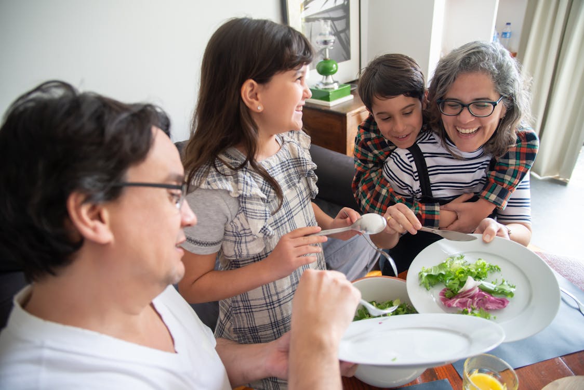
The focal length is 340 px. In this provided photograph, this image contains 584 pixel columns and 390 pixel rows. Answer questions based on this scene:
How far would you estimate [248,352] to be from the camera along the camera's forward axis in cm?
92

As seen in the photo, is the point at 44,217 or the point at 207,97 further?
the point at 207,97

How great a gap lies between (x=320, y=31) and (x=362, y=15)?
30.5 inches

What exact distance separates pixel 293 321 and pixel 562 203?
3.59m

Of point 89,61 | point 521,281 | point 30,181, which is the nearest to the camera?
point 30,181

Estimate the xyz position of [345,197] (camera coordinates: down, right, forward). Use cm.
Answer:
(2, 38, 240)

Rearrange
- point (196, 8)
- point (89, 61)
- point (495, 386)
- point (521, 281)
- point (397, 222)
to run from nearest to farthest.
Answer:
point (495, 386) < point (521, 281) < point (397, 222) < point (89, 61) < point (196, 8)

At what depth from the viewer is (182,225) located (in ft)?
2.19

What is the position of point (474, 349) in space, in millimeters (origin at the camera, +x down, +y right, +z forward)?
(271, 321, 589)

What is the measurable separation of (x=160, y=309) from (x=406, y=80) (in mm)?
1094

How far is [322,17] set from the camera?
300 centimetres

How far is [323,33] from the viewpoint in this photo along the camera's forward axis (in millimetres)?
2850

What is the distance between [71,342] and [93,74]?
1.80 meters

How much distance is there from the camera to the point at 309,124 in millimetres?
2986

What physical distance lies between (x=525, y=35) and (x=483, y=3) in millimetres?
542

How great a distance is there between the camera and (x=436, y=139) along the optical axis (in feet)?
4.29

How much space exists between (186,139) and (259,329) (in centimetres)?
171

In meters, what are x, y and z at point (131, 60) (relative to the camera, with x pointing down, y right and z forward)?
(-0.81, -0.97, 2.03)

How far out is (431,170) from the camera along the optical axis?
129cm

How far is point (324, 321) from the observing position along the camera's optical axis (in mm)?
639

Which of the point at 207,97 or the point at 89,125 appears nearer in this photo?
the point at 89,125

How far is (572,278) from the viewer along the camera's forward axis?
1316 millimetres

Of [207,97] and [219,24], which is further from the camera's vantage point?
[219,24]
